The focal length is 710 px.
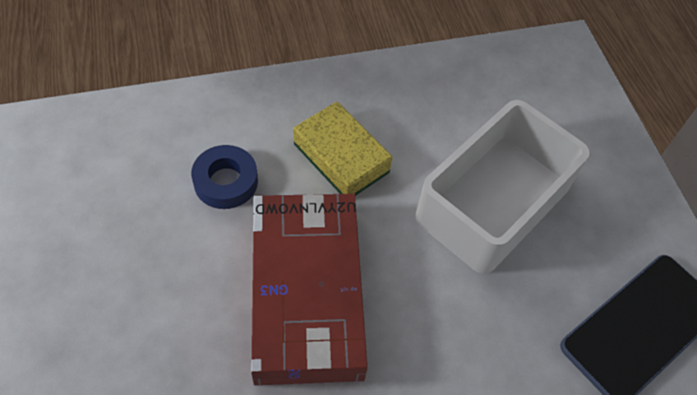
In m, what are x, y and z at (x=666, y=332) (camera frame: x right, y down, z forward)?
(0.288, 0.123, 0.644)

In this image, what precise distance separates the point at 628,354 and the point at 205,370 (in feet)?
1.222

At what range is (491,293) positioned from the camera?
2.181 feet

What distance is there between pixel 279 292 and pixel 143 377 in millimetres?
136

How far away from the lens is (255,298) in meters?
0.610

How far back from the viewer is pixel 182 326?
0.632 m

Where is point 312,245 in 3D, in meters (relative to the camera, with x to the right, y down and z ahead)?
(-0.032, 0.043, 0.639)

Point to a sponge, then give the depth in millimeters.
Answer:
[342,150], 706 millimeters

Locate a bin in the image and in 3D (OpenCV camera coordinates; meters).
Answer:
(500, 185), at (0.155, -0.012, 0.725)

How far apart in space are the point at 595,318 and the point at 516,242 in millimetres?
98

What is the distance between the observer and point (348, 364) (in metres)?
0.583

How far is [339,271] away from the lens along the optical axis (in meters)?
0.627

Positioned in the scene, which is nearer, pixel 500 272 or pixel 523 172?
pixel 500 272

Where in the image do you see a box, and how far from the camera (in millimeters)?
[306, 290], 616 millimeters

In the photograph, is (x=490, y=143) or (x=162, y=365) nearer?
(x=162, y=365)

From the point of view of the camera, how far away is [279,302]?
1.997 ft

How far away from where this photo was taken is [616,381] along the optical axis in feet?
2.027

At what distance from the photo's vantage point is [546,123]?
699mm

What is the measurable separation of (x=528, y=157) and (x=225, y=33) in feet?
4.920

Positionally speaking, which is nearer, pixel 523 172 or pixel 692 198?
pixel 523 172
